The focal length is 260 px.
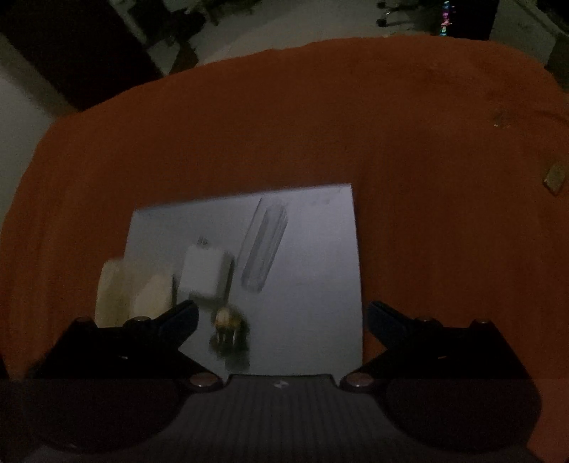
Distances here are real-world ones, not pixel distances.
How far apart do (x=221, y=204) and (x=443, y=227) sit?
1.046 ft

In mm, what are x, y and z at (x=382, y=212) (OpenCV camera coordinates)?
(126, -44, 345)

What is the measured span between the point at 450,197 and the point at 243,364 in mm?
362

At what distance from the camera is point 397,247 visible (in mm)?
327

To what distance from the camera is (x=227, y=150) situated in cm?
43.9

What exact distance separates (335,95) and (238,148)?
0.665 feet

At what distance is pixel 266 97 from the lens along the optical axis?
459mm

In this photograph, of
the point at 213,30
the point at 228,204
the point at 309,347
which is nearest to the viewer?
the point at 309,347

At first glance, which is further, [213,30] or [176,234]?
[213,30]

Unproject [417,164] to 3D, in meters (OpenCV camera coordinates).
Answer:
(0.191, -0.119, 0.351)

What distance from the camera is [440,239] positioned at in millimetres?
315

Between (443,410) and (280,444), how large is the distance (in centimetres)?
3.7

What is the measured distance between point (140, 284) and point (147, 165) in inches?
11.65

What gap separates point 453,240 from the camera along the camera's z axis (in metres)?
0.310

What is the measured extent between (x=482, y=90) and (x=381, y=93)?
227 mm

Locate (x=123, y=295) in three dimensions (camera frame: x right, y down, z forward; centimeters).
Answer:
(-22.0, 6.7, 29.5)

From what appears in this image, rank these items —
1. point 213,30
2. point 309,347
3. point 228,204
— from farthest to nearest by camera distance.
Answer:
point 213,30
point 228,204
point 309,347

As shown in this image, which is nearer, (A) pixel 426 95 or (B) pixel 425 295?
(B) pixel 425 295

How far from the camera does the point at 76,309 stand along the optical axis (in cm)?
43.5

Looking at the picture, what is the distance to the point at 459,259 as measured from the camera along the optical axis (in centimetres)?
30.2

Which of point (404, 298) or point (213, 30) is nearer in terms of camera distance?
point (404, 298)

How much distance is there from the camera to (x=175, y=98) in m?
0.536

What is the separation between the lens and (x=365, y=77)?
422mm
